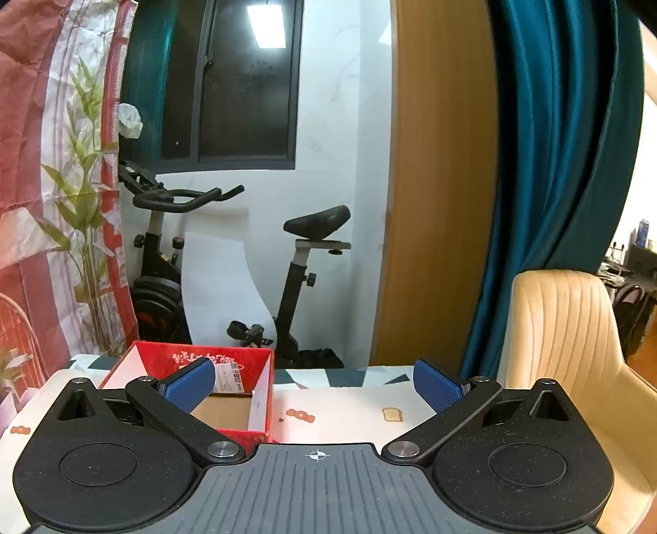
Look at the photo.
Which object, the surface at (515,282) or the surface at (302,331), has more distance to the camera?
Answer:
The surface at (302,331)
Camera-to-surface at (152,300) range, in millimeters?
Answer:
1132 millimetres
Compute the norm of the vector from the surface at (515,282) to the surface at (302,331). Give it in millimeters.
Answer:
1149 millimetres
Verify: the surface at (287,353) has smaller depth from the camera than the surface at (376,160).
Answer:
No
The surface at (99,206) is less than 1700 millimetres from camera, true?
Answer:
Yes
